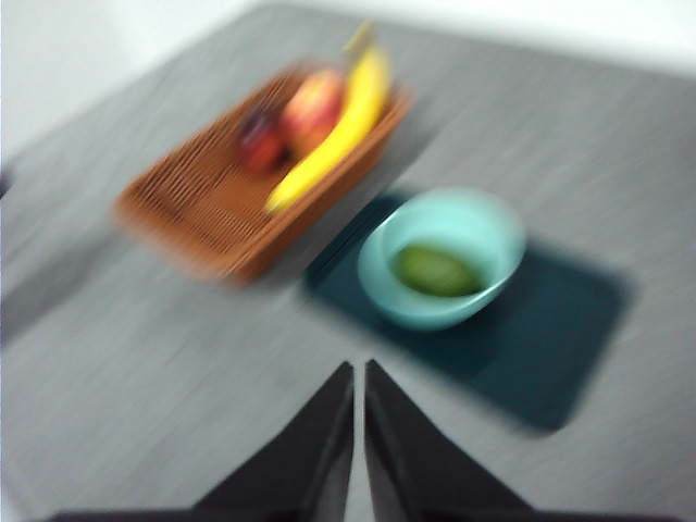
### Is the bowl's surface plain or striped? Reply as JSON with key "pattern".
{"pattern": "plain"}

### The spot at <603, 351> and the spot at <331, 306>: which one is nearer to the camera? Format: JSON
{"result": "spot at <603, 351>"}

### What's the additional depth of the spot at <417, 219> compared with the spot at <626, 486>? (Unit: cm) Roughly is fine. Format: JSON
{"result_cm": 12}

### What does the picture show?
A gripper is over a grey surface with a brown basket holding a banana and other fruit, and a light teal bowl with a green item inside on a dark tray.

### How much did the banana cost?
I can't tell the banana's price from a photo.

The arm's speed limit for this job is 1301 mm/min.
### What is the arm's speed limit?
The arm's speed limit is 1301 mm/min.

